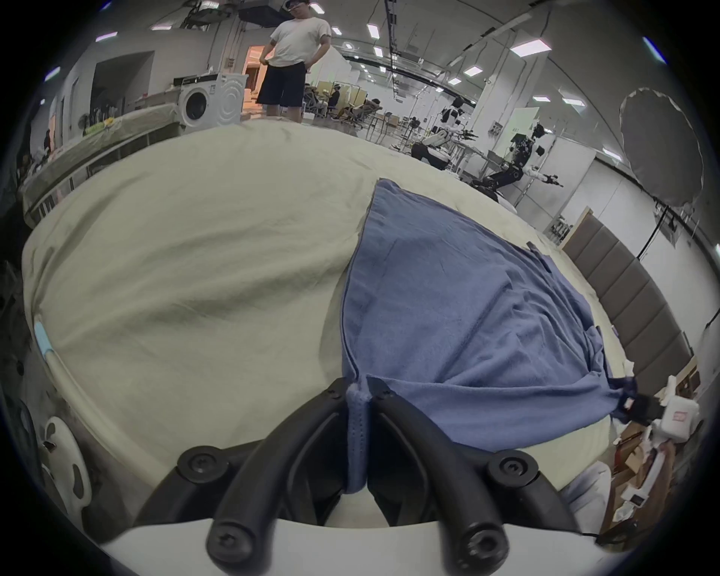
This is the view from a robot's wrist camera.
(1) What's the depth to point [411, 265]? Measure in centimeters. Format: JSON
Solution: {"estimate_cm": 22.1}
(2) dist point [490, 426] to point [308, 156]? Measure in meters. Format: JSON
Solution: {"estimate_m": 0.524}
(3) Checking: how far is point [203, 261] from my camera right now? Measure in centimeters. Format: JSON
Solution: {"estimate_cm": 14.4}
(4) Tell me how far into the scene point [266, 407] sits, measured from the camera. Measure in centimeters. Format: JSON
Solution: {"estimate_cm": 9.9}
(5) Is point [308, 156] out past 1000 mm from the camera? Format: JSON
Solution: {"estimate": false}
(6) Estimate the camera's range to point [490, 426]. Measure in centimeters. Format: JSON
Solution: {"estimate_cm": 11.3}
